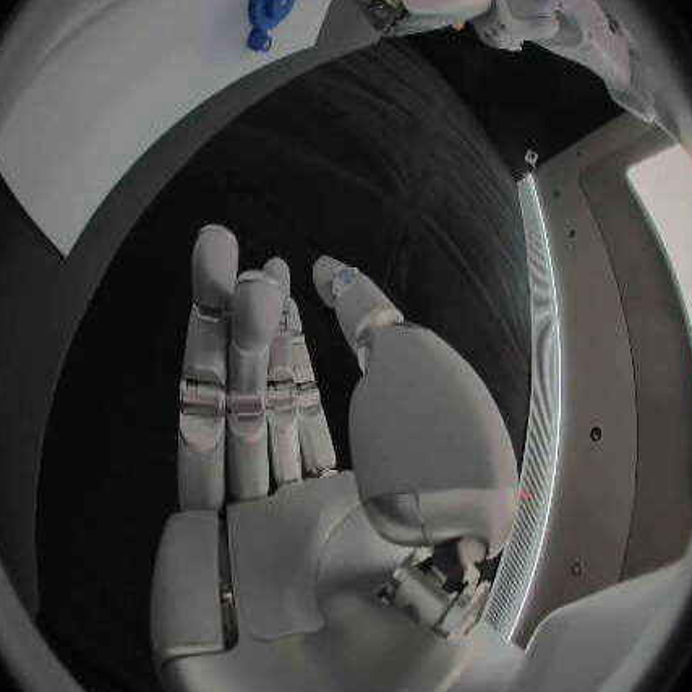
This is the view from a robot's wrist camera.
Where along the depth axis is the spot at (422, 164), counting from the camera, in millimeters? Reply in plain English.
The camera is separated from the spot at (422, 164) by 978 mm.

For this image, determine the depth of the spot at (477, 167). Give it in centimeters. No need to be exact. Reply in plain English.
The depth of the spot at (477, 167) is 137 cm.

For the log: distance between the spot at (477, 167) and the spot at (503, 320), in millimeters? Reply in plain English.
The actual distance between the spot at (477, 167) and the spot at (503, 320) is close to 1065 mm.

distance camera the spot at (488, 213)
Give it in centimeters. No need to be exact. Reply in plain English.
The spot at (488, 213) appears at a camera distance of 130 cm.

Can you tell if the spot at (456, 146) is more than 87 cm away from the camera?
Yes

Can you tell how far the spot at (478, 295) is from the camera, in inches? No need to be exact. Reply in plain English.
The camera sees the spot at (478, 295) at a depth of 40 in.

